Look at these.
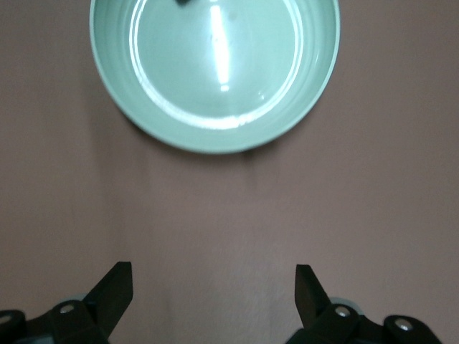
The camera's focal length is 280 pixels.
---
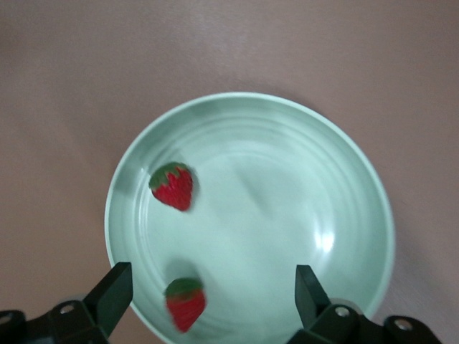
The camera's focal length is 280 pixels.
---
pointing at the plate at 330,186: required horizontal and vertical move Right: 3.1 inches, up: 2.0 inches
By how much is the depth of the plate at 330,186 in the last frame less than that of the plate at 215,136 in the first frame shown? 1.5 inches
